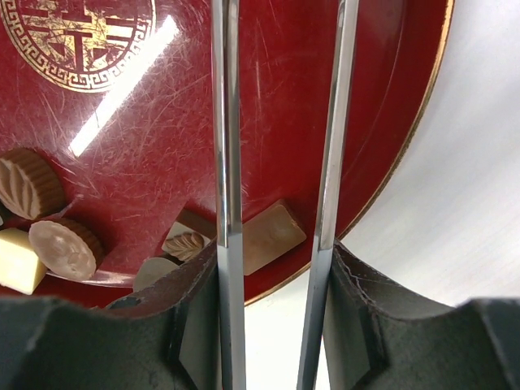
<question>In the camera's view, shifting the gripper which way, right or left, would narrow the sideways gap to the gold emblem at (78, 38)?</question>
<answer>left</answer>
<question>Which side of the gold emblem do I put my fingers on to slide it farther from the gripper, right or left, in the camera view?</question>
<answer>right</answer>
